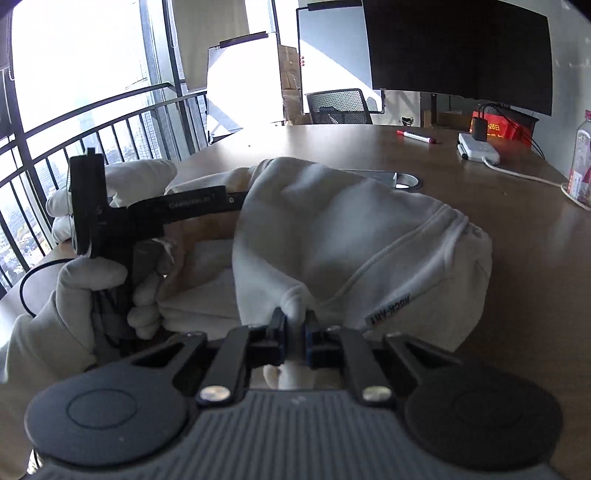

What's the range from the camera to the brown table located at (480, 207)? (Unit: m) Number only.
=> 0.48
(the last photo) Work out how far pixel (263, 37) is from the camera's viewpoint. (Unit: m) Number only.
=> 1.73
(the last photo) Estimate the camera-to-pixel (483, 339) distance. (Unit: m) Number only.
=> 0.24
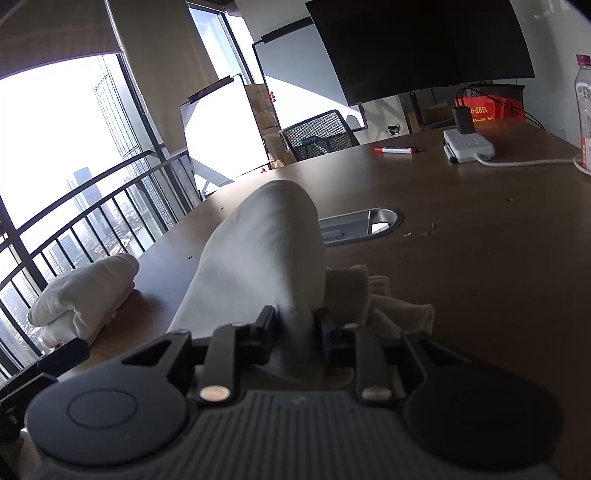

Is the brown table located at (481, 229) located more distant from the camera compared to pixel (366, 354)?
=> Yes.
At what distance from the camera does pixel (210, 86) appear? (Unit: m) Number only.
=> 1.86
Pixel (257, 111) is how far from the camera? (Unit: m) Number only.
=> 1.91
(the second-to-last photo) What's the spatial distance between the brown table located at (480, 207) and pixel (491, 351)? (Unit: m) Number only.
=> 0.37
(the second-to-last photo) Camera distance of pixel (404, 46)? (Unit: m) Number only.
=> 1.31
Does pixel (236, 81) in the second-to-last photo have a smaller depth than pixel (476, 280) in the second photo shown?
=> No.
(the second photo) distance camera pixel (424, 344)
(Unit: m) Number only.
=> 0.08
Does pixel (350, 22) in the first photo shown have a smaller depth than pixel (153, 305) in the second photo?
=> No.
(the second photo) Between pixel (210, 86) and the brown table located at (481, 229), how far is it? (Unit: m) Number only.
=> 2.25
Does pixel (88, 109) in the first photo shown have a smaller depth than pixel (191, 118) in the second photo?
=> Yes.
